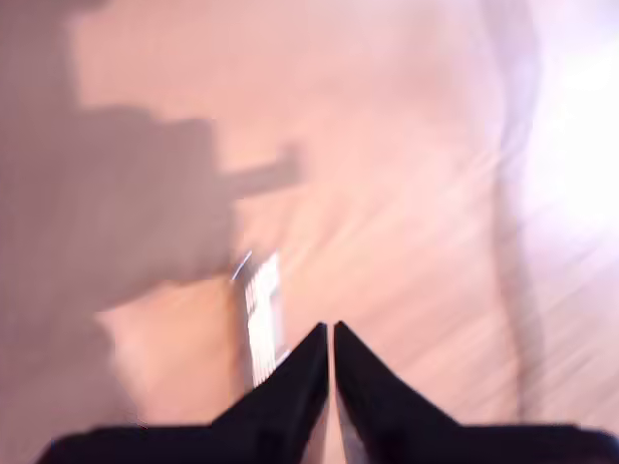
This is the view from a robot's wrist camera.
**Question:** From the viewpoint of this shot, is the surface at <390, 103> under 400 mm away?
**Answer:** Yes.

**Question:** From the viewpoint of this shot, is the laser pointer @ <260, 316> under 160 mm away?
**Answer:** No.

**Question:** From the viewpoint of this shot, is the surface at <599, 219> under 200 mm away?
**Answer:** No.

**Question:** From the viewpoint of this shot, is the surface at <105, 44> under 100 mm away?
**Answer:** No.

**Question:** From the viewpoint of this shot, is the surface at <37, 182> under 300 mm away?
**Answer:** Yes.

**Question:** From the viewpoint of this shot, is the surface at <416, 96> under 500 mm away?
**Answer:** Yes.

